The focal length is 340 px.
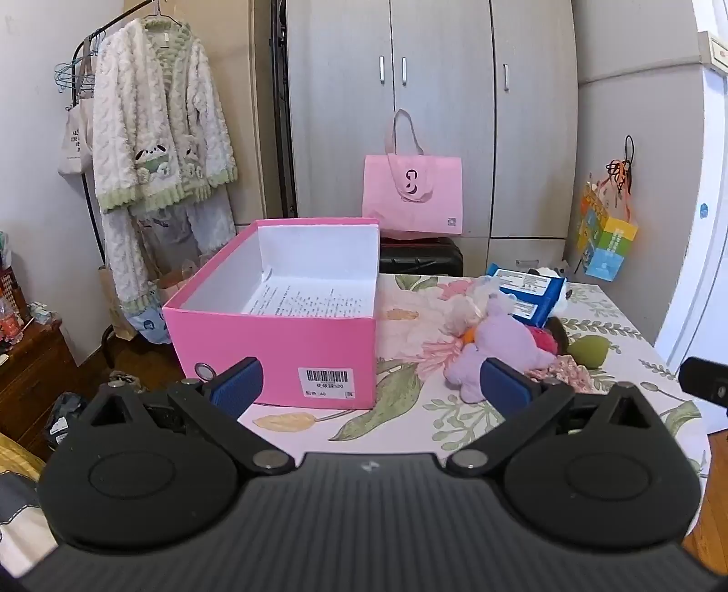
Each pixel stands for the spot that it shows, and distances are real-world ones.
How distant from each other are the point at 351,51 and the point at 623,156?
928 millimetres

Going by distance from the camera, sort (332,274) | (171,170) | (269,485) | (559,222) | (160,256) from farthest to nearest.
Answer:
(160,256), (559,222), (171,170), (332,274), (269,485)

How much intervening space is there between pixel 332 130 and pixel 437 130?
0.351 meters

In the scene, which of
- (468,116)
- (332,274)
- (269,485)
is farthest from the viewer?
(468,116)

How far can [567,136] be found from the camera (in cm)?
101.2

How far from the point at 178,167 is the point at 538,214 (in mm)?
1262

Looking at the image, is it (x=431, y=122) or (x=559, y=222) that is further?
(x=559, y=222)

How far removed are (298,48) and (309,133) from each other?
315 mm

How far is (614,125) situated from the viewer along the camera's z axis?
78.6cm

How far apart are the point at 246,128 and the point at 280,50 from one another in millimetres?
352

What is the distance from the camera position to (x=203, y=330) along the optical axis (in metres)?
0.281

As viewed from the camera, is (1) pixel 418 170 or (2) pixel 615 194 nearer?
(2) pixel 615 194

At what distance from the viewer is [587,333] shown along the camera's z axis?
41.1 cm

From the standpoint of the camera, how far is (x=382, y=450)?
0.272m

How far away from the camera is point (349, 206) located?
1166mm

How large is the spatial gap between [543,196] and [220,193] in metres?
1.227

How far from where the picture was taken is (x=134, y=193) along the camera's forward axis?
751 mm

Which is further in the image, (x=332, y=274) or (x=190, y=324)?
(x=332, y=274)

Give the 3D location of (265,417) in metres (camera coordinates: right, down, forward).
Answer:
(-0.100, 0.135, 0.305)

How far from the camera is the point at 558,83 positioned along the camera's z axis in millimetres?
926

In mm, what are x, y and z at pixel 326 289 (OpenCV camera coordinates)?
(-66, 14, 536)

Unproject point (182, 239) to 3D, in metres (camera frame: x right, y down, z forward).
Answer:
(-0.823, -0.185, 1.341)

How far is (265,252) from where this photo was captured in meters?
0.549
